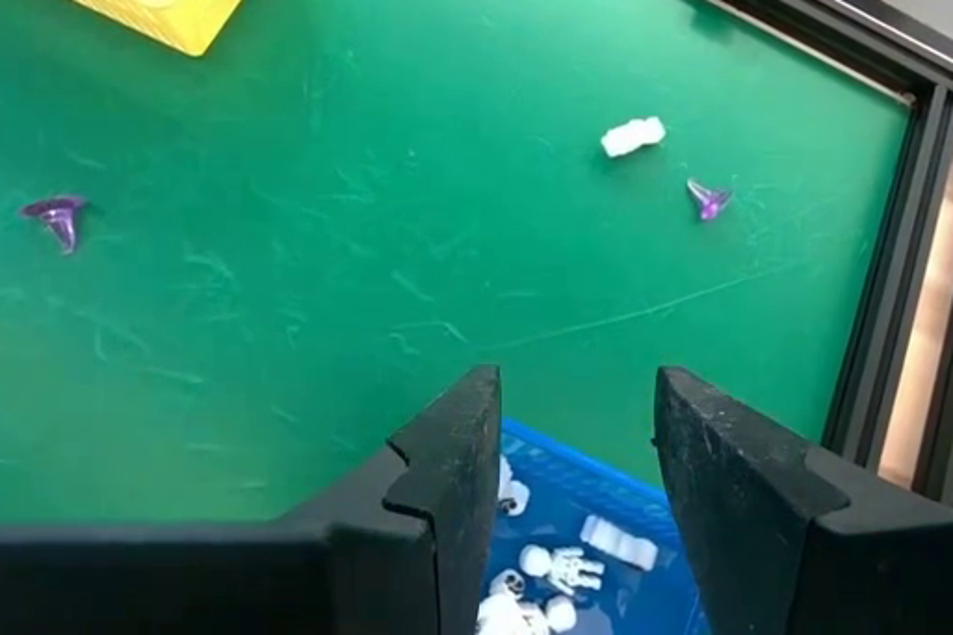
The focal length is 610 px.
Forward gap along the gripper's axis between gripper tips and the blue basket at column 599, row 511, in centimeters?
Ignoring sideways offset, the blue basket at column 599, row 511 is ahead of the fingertips along the tool axis by 11 centimetres.
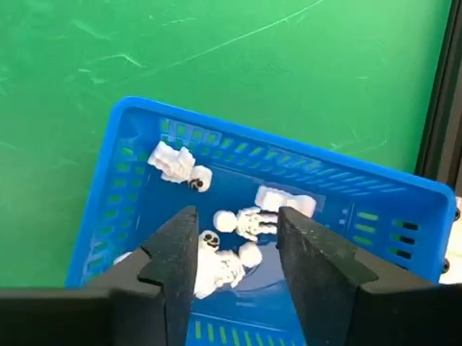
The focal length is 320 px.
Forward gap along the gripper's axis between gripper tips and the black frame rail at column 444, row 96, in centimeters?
Ignoring sideways offset, the black frame rail at column 444, row 96 is ahead of the fingertips along the tool axis by 10 centimetres.
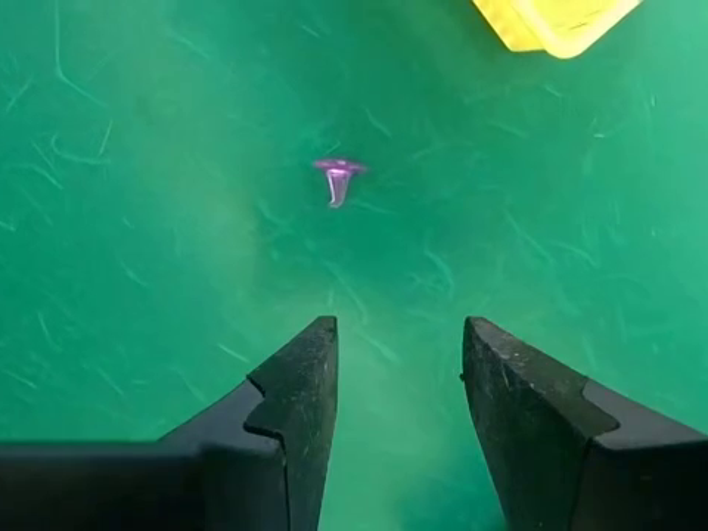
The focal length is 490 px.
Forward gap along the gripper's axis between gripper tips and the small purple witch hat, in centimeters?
Ignoring sideways offset, the small purple witch hat is ahead of the fingertips along the tool axis by 13 centimetres.
